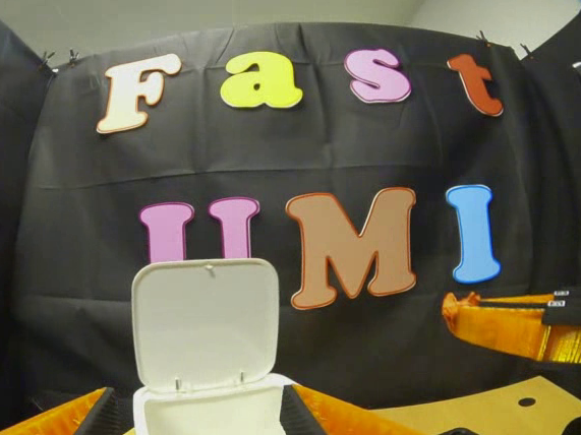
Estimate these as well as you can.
> Find the depth of the spot at pixel (108, 306). Use m.
0.71
> Find the depth of the spot at pixel (457, 137). Use m.
0.79
> Find the depth of the spot at pixel (328, 293). Use m.
0.75
